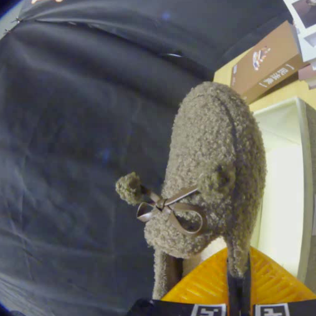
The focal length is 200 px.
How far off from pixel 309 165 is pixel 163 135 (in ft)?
2.442

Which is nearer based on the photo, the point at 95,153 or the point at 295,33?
the point at 295,33

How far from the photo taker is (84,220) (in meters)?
0.695

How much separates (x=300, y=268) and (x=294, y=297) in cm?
8.5

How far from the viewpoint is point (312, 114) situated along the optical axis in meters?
0.165

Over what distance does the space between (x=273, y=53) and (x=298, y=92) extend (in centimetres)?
12.9

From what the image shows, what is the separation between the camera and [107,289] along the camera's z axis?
0.641 metres

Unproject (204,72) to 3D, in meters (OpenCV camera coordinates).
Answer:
(0.199, -0.506, 0.950)

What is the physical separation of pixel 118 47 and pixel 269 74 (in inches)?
28.11

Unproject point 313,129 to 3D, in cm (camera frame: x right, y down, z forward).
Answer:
(15.1, -3.6, 15.8)

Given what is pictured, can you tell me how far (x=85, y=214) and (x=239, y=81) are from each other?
2.349 feet

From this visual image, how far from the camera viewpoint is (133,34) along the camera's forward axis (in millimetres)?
789

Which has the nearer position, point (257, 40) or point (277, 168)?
point (277, 168)

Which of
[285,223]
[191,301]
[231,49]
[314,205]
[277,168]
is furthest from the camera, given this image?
[231,49]

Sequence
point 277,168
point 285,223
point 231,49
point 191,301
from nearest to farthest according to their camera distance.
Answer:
point 191,301 < point 285,223 < point 277,168 < point 231,49

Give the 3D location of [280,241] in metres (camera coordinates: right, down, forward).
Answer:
(0.215, 0.182, 0.301)

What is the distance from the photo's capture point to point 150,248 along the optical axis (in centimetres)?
74.7

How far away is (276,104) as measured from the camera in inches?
7.47

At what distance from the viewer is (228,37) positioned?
0.715 m

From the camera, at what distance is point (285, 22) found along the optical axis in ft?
1.147

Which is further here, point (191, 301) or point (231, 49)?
point (231, 49)

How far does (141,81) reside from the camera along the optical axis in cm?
85.8

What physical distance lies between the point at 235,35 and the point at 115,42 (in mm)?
539
